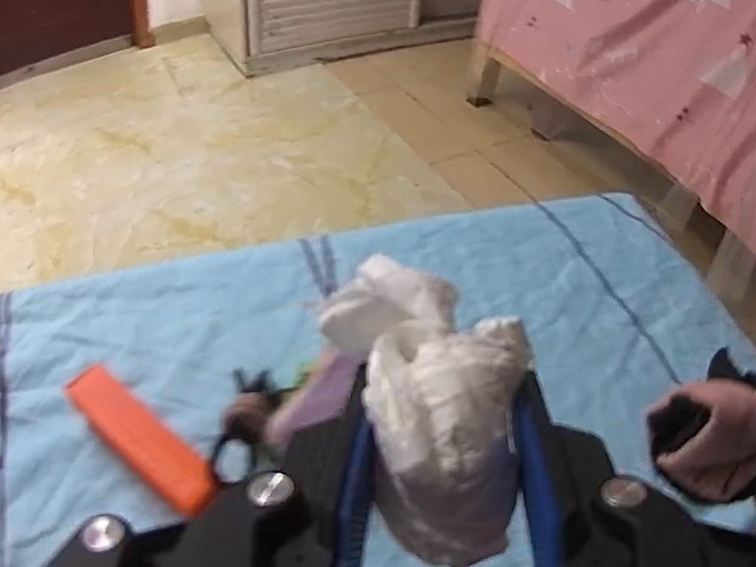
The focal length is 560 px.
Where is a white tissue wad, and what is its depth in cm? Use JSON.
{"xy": [438, 386], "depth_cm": 9.5}
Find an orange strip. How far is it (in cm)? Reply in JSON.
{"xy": [136, 435], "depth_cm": 20.7}
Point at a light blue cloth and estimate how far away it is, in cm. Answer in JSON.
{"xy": [171, 327], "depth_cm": 27.7}
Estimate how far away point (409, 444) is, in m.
0.09
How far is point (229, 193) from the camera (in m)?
1.51
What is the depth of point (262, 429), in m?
0.22
